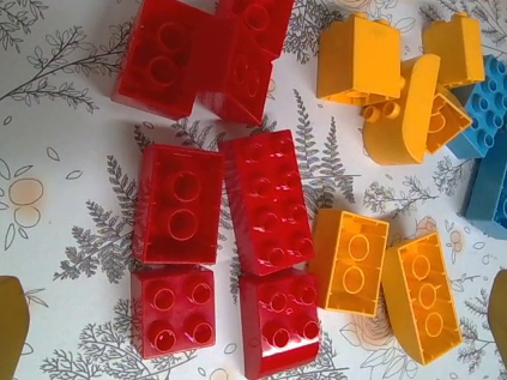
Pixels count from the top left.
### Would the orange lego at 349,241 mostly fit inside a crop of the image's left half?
No

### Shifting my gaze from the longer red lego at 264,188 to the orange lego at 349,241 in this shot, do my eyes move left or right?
Right

